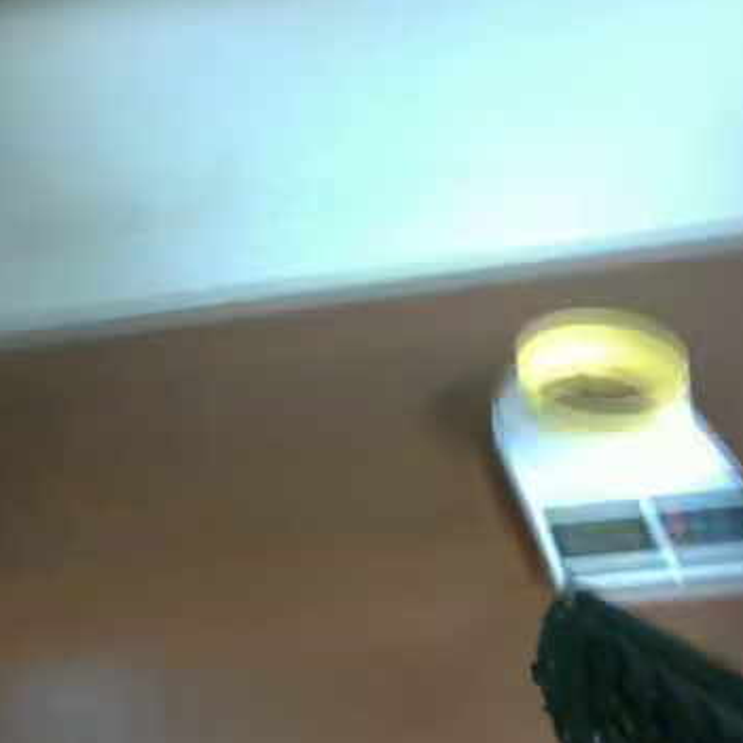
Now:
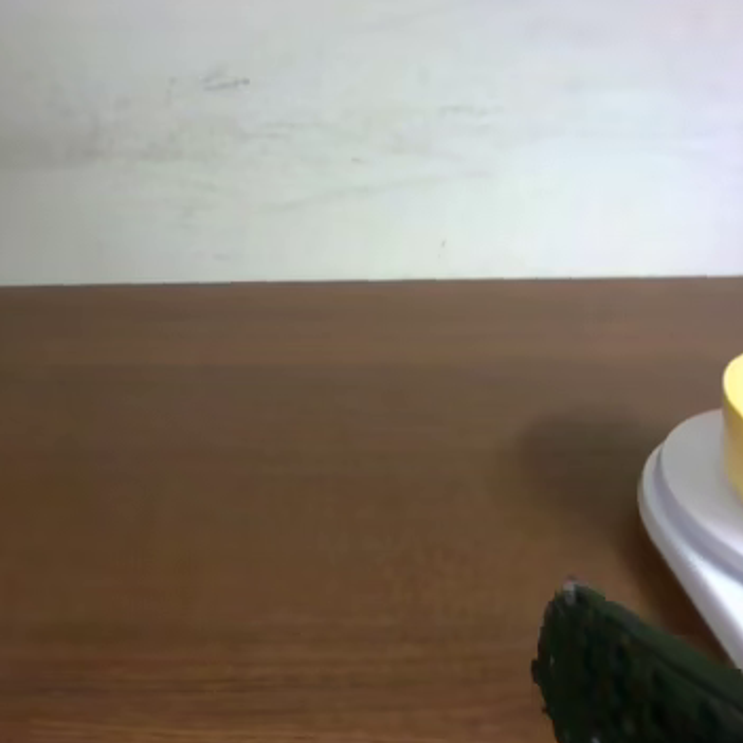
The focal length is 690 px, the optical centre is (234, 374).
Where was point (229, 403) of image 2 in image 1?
[255, 397]
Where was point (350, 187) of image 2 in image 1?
[318, 232]
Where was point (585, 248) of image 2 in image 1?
[490, 250]
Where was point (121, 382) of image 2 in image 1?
[184, 391]
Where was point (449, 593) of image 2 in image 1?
[386, 491]
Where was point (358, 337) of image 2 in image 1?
[335, 338]
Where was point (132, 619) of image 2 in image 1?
[219, 525]
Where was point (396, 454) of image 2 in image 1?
[359, 417]
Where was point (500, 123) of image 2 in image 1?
[415, 177]
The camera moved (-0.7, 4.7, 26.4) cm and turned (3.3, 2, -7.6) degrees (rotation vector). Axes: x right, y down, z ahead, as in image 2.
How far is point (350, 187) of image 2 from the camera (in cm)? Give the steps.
In image 1: (318, 232)
Lens distortion: small
Corrected for the turn = (318, 232) rotated by (-3.3, -2, 7.6) degrees = (308, 284)
Parallax in y = 284 - 187 = 97 px
Pixels from centre = 284 - 374 = -90 px
Depth = (focal length * move down - pixels from centre * move ahead) / parallax = (690 * 4.7 - (-90) * 26.4) / 97 = (3243 - (-2376)) / 97 = 5619 / 97 = 57.9 cm
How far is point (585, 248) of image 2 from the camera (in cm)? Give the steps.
In image 1: (490, 250)
Lens distortion: small
Corrected for the turn = (490, 250) rotated by (-3.3, -2, 7.6) degrees = (472, 324)
Parallax in x = 472 - 585 = -113 px
Pixels from centre = 472 - 234 = 238 px
Depth = (focal length * move right - pixels from centre * move ahead) / parallax = (690 * (-0.7) - 238 * 26.4) / (-113) = (-483 - 6283.2) / (-113) = -6766.2 / (-113) = 59.9 cm
